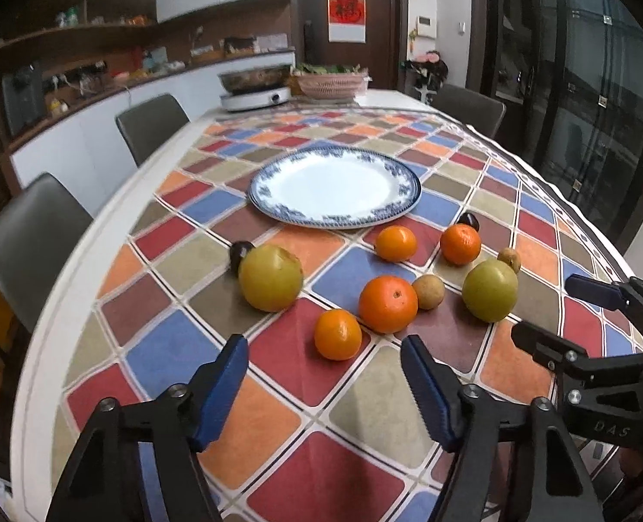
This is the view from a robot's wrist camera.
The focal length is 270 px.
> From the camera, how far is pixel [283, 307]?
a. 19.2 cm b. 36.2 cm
a. 19.2 cm
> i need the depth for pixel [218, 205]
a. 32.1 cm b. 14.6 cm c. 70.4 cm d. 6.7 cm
a. 32.1 cm
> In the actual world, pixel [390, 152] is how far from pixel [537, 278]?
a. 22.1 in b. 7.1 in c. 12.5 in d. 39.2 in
c. 12.5 in
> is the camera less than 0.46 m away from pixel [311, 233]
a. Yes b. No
a. Yes
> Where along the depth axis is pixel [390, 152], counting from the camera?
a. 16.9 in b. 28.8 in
a. 16.9 in
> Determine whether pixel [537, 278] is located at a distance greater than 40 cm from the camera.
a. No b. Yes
a. No
